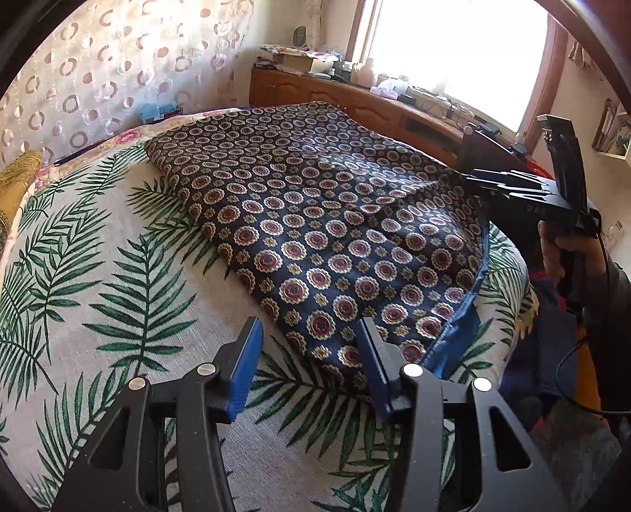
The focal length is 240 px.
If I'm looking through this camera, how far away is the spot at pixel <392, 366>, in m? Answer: 0.079m.
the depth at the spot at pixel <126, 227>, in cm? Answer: 15.6cm.
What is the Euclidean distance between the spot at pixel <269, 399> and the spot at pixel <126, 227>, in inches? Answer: 6.7in.
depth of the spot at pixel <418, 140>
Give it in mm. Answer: 1102mm.
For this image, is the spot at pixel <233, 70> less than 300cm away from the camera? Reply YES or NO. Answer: YES.
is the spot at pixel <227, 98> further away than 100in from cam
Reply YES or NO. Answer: NO.
